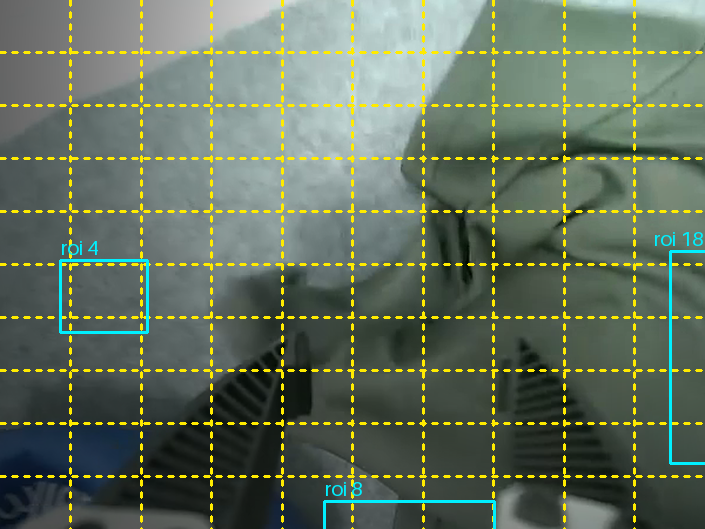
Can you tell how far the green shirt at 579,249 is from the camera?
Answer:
25.0 centimetres.
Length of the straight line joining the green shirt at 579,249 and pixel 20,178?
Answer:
30.6 centimetres.
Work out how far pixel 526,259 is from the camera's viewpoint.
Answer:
25.4 centimetres.
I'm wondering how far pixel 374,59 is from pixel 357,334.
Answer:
14.8 centimetres.
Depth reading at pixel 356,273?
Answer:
26.4 centimetres.
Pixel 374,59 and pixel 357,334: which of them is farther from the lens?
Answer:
Pixel 374,59.
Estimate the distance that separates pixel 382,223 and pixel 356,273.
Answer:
2.8 centimetres.
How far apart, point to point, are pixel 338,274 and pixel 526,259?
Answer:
9.1 centimetres.
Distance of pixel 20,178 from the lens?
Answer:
30.4 centimetres.
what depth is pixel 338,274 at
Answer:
26.5 centimetres.
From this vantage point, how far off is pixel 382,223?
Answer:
26.6 centimetres.
